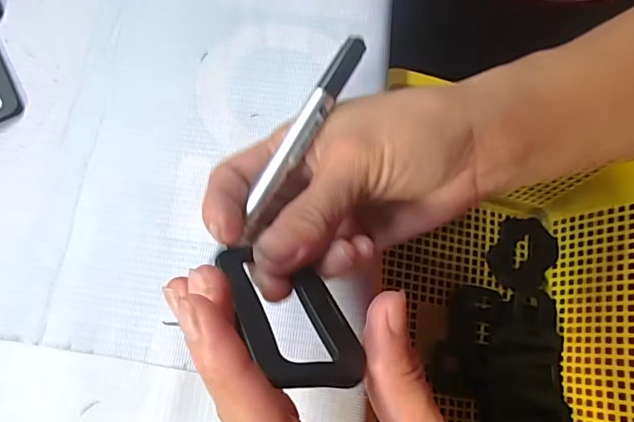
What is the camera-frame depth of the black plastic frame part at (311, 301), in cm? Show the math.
Edge pixels: (240, 247), (327, 389)
Actual span across the line of sight: about 5.4 cm
Span in pixels = sqrt((327 - 240)^2 + (389 - 247)^2) = 167 px
Focal length: about 490 px
Depth = focal length * actual span / span in pixels = 490 * 5.4 / 167 = 15.8 cm
